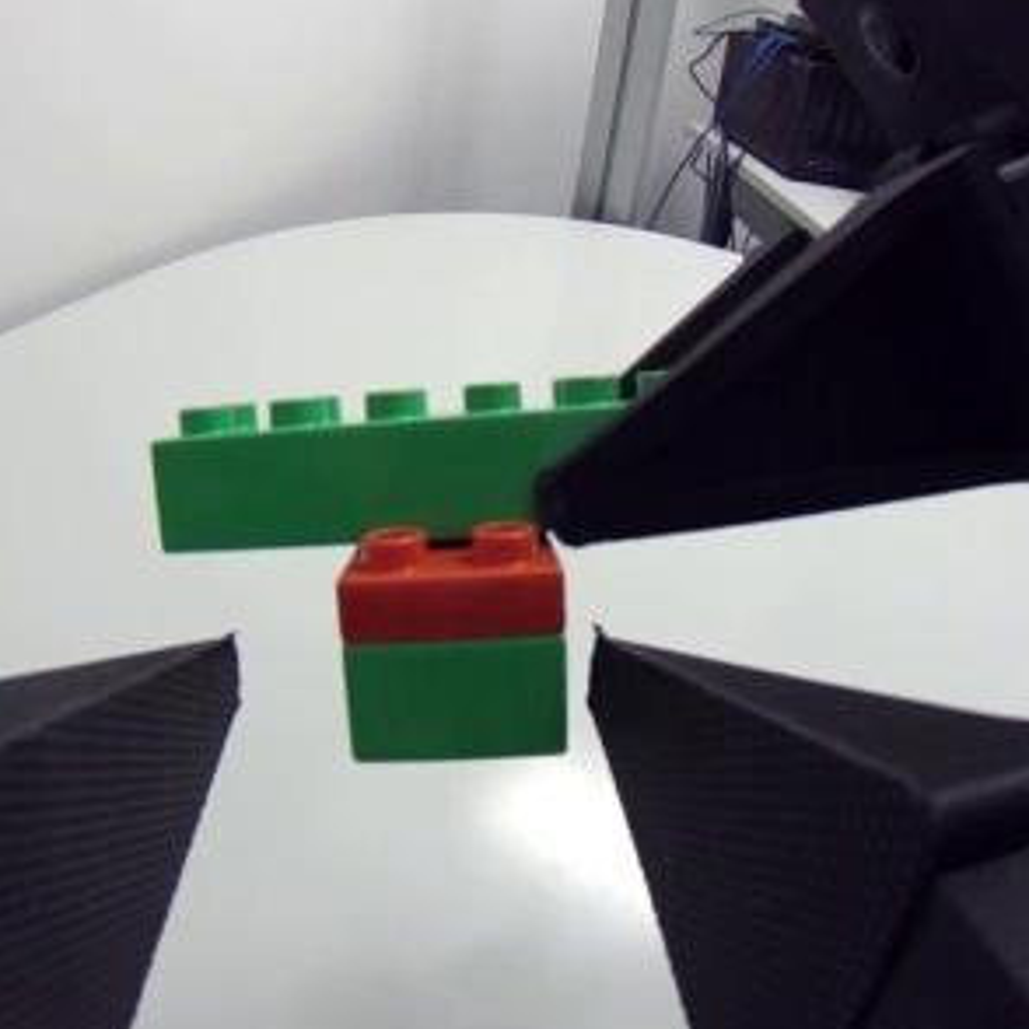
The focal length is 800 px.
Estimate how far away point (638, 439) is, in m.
0.105
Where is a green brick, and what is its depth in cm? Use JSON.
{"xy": [463, 698], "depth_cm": 10.6}
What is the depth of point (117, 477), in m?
0.442
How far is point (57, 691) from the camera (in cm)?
7.6
